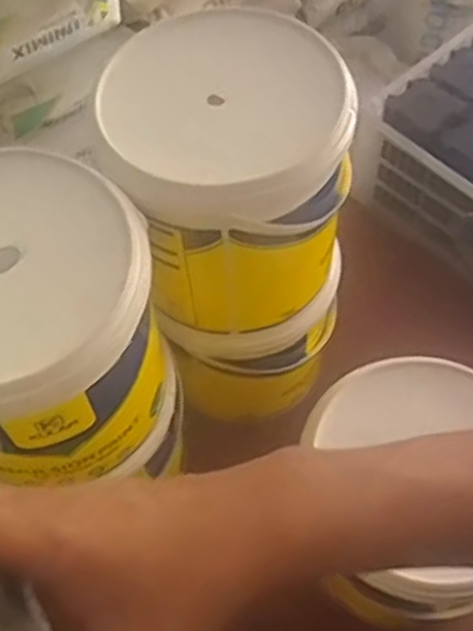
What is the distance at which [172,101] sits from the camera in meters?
0.528

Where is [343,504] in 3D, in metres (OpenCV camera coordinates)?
(0.040, 0.071, 0.292)

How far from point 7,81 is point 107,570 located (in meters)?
1.036

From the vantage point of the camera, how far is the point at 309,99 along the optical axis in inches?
20.92

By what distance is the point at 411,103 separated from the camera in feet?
2.739

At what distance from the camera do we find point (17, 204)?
1.591 ft

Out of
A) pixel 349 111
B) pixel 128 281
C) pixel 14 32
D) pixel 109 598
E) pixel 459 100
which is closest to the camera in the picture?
pixel 109 598

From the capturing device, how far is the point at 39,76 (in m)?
1.227

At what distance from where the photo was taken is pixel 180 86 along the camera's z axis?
0.531 meters

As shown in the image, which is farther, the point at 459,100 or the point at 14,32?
the point at 14,32

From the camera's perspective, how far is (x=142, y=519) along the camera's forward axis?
28.0 centimetres

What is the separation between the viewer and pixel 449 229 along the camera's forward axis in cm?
85.9

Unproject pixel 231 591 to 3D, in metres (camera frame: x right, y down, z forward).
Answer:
(-0.002, 0.101, 0.283)

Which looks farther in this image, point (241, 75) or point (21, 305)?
point (241, 75)

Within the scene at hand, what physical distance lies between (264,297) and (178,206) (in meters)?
0.137

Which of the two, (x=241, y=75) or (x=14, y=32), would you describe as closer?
(x=241, y=75)

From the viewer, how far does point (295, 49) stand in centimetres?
54.0

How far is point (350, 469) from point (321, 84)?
12.66 inches

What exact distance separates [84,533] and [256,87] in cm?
36.1

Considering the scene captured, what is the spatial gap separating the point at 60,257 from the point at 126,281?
48mm

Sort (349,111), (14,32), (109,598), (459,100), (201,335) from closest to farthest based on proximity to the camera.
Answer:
(109,598), (349,111), (201,335), (459,100), (14,32)

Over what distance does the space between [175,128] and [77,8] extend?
2.581ft

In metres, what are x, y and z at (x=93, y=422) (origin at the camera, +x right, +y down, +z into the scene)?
(-0.094, 0.070, 0.497)
